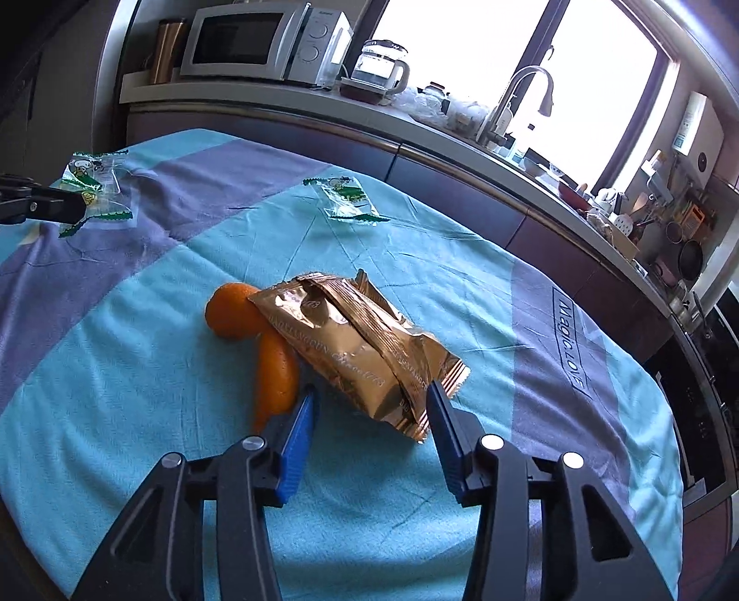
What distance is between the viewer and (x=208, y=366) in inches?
4.68

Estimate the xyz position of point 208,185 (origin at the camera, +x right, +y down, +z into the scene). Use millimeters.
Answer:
(-159, -133, 223)

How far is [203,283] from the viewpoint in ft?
0.491

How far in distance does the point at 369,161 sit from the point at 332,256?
0.413m

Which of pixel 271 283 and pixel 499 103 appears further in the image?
pixel 499 103

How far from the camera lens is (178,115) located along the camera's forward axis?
0.402 m

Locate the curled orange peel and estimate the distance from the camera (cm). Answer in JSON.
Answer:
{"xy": [276, 376], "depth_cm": 11.1}

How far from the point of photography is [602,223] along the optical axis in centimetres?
62.0

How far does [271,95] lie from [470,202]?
0.481 meters

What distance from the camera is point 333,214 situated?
0.765 feet

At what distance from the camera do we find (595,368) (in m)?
0.237

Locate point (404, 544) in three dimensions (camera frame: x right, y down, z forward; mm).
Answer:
(14, 93, 91)

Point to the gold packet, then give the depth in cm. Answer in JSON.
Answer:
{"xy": [365, 352], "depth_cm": 11.8}

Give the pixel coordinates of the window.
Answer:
(601, 93)

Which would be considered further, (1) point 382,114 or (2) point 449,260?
(1) point 382,114

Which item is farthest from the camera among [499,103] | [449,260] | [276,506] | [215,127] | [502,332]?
[499,103]

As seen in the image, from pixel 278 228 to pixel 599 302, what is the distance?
98.8cm

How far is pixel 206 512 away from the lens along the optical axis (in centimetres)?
7.6

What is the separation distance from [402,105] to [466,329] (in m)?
0.909

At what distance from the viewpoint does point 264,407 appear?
10.6 cm
